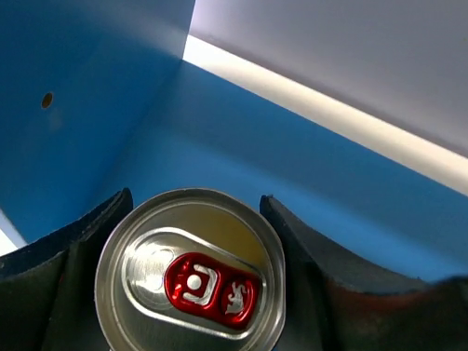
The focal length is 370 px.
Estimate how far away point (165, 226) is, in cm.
9.2
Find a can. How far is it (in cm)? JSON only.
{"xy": [190, 282], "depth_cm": 8.6}
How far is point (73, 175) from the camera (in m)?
0.193
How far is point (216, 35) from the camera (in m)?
0.343
